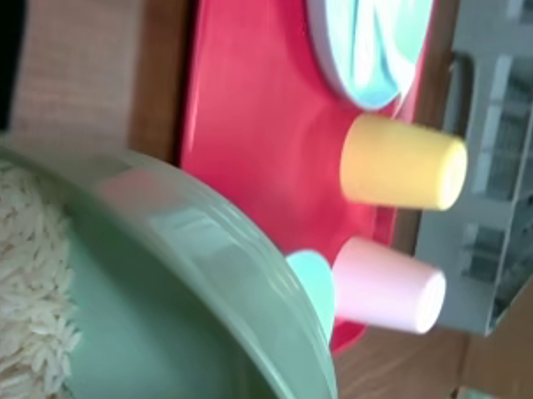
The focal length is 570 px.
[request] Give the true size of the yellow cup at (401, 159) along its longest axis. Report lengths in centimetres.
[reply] I'd say 9.5 cm.
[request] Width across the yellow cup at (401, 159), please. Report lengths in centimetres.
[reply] About 6.3 cm, judging by the image.
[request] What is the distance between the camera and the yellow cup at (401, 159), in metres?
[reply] Close to 0.426 m.
